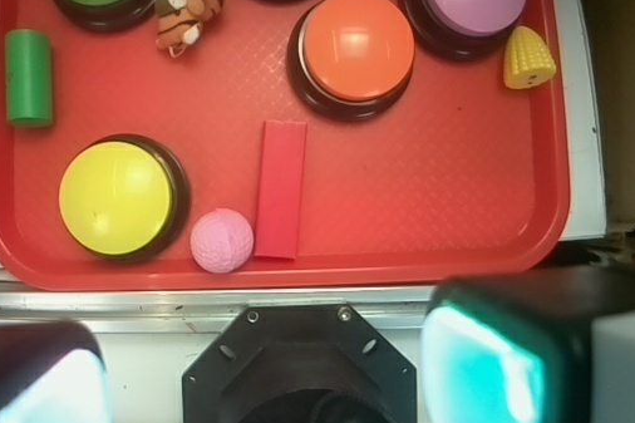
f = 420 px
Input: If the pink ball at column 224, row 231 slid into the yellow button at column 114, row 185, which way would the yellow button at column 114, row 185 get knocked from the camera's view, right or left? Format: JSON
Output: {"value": "left"}
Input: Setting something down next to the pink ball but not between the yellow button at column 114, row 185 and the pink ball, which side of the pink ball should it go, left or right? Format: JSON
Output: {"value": "right"}
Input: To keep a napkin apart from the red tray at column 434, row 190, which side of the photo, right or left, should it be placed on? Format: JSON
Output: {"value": "left"}
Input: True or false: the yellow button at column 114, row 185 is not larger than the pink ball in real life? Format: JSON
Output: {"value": "false"}
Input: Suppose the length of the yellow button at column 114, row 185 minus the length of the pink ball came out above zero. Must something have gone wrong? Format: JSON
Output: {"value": "no"}
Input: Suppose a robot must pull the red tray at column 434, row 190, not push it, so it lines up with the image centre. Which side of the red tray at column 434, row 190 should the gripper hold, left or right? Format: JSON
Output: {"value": "left"}
